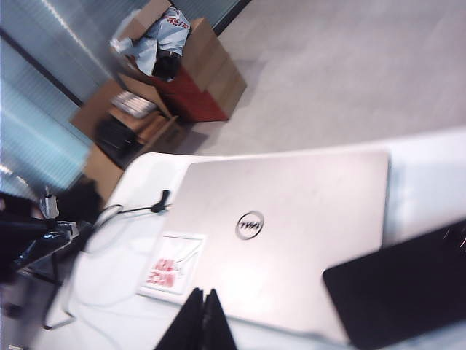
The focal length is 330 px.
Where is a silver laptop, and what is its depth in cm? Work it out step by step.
Position in the image: (266, 222)
Endpoints: (247, 320), (287, 155)
Size in pixels = sqrt((287 - 247)**2 + (320 - 155)**2) = 170 px
True size ~ 22.1 cm
Depth = focal length * true size / size in pixels = 330 * 22.1 / 170 = 42.9 cm
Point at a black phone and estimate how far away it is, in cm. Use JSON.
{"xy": [400, 292], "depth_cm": 29.4}
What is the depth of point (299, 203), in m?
0.412
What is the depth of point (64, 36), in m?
1.948
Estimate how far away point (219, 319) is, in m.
0.084
